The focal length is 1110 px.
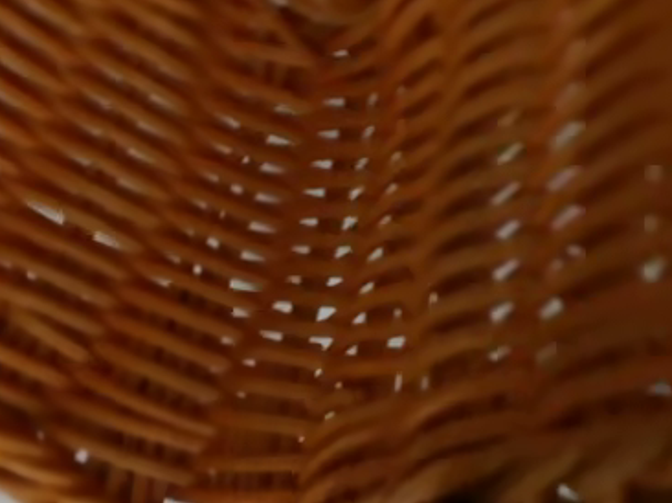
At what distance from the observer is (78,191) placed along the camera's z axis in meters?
0.20

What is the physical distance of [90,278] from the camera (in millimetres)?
199

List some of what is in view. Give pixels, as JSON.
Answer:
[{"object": "brown weave", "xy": [313, 144]}]

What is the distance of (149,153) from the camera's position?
0.20 metres

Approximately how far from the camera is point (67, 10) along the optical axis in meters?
0.20

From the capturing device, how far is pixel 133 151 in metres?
0.20

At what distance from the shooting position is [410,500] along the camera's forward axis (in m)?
0.13

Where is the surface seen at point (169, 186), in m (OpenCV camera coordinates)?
(-0.030, -0.012, 0.204)

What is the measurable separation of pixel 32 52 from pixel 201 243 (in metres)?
0.05

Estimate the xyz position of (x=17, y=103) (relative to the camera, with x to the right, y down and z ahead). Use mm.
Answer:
(-57, -26, 201)

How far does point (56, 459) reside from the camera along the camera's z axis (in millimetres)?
187

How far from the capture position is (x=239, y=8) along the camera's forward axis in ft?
0.68
